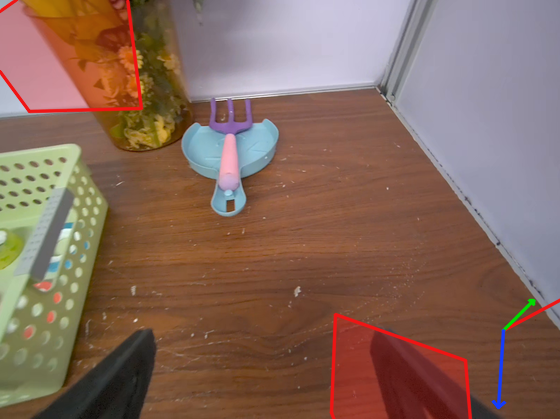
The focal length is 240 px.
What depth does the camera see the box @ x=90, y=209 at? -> approx. 25.8 cm
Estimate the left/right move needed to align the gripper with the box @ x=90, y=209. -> left by 17.8 cm
